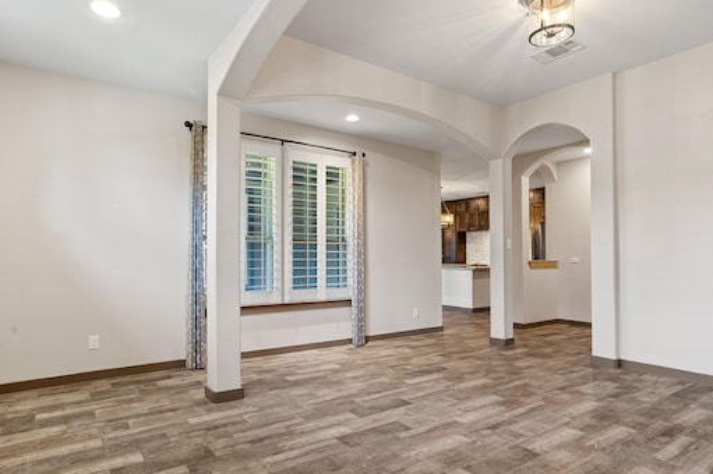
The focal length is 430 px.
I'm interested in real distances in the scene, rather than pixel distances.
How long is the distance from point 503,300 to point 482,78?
107 inches

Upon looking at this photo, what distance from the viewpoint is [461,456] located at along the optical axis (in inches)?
95.2

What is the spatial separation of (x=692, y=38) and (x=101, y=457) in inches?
217

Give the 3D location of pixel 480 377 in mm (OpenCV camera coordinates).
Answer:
(1213, 1372, 4135)

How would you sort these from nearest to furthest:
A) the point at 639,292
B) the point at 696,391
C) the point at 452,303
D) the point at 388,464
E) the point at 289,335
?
the point at 388,464 → the point at 696,391 → the point at 639,292 → the point at 289,335 → the point at 452,303

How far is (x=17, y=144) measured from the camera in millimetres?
3971

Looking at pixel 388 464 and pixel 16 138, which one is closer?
pixel 388 464

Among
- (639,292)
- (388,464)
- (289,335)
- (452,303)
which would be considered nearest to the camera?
(388,464)

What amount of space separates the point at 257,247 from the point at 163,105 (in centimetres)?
181

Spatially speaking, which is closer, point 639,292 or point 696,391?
point 696,391

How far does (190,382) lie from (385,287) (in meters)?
3.03

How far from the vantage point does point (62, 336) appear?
4.06 m

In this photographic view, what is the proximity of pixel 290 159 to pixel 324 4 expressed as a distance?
2.47 metres

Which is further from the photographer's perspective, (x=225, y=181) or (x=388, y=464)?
(x=225, y=181)

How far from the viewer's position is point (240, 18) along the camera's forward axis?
3.23 metres

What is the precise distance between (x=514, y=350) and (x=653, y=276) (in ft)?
5.95

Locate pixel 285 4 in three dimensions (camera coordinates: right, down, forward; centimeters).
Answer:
(-44, -145, 281)

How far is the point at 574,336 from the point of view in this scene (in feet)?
20.5

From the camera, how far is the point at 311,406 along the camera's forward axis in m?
3.34

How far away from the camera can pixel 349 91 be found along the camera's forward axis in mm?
4088

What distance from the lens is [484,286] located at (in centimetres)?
919

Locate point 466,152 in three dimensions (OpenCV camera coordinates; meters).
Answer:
(1.77, -1.34, 6.98)

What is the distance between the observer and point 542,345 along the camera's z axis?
5.67m
